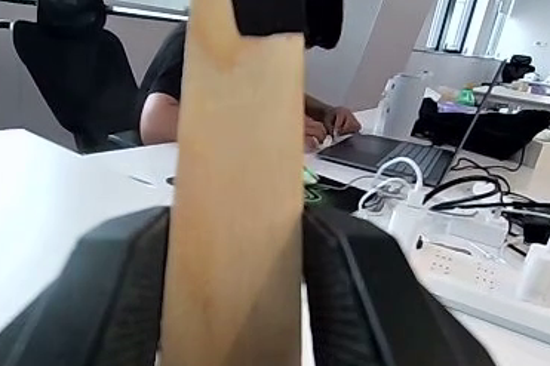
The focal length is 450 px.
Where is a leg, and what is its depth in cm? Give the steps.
Position in the image: (239, 274)
Edges: (170, 237), (300, 239)
Span in pixels = sqrt((300 - 170)^2 + (239 - 237)^2) = 130 px
Real span: about 2.6 cm
Depth = focal length * real span / span in pixels = 450 * 2.6 / 130 = 9.0 cm
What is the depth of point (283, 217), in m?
0.092
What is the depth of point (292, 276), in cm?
8.9
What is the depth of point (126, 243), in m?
0.073
